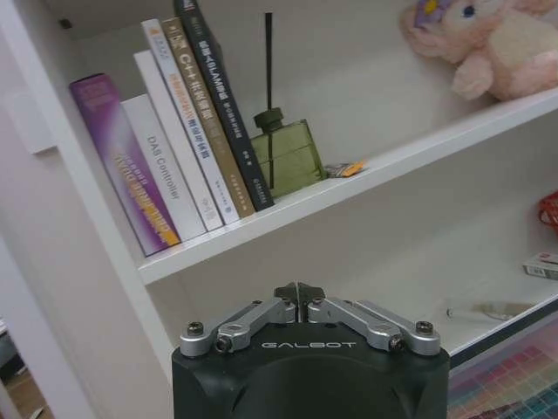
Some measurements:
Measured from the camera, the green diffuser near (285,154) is 48.5 centimeters away.
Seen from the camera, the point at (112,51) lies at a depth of 52.2 centimeters.
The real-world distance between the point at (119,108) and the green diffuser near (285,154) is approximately 21.7 centimeters.
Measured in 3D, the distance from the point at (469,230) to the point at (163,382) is 63.5 centimeters.
